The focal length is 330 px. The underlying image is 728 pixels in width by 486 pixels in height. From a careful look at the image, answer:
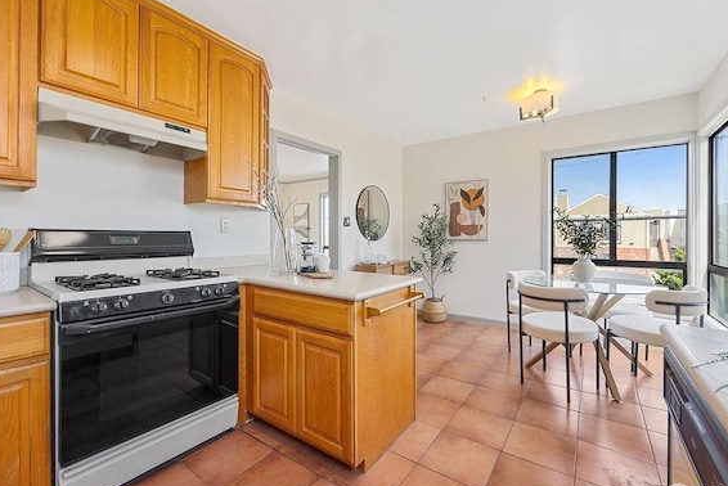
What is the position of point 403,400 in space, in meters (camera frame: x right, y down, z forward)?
(0.24, 0.94, 1.95)

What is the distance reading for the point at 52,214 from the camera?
190 centimetres

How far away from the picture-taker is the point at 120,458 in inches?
61.7

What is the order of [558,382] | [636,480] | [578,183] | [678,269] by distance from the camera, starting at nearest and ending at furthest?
[636,480] → [558,382] → [678,269] → [578,183]

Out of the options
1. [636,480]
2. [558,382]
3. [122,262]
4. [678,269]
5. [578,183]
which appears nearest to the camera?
[636,480]

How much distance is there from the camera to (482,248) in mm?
4296

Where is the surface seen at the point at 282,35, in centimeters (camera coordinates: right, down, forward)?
(-55, -141, 226)

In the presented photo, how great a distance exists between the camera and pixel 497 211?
4.17m

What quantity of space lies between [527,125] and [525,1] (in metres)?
2.33

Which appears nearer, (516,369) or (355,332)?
(355,332)

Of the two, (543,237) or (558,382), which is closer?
(558,382)

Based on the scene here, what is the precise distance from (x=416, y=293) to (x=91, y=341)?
1.56 metres

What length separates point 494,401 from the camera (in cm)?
229

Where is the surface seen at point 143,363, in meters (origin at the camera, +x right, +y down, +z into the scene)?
(-1.05, 0.58, 1.63)

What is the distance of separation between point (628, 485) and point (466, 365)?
1.46 meters

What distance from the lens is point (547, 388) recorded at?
2.45m

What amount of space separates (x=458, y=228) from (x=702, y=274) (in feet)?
8.09

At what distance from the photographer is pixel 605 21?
2.01 metres

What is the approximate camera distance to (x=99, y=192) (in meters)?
2.06

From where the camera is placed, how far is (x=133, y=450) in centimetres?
161

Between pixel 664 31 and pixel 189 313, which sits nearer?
pixel 189 313

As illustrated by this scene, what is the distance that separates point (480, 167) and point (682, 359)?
3756mm

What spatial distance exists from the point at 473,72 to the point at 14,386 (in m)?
3.31
